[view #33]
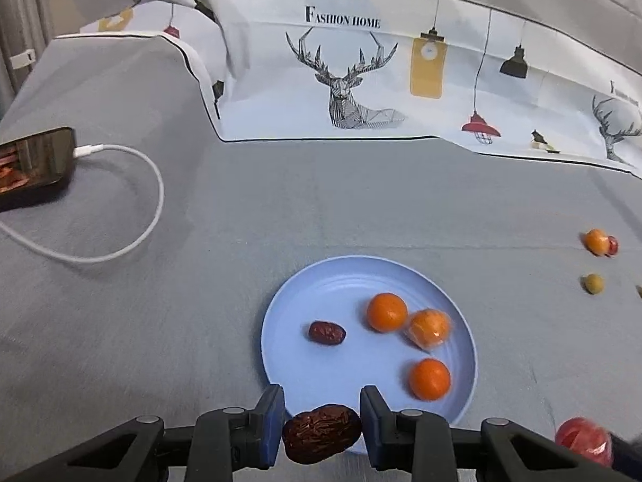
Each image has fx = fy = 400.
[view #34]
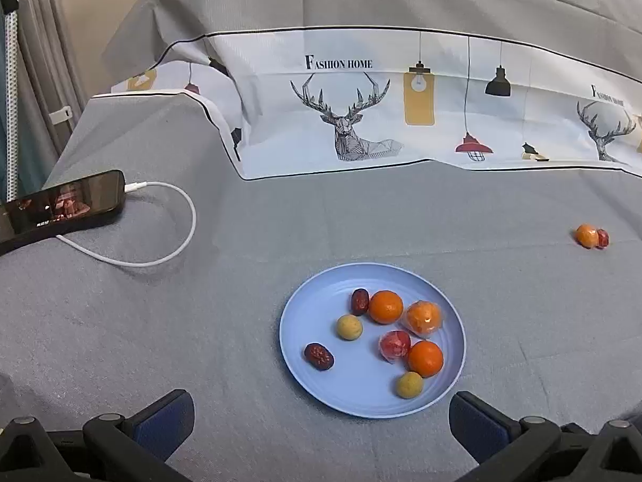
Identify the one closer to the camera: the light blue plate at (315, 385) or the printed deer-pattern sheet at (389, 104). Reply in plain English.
That would be the light blue plate.

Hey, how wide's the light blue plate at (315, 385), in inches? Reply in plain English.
7.7 inches

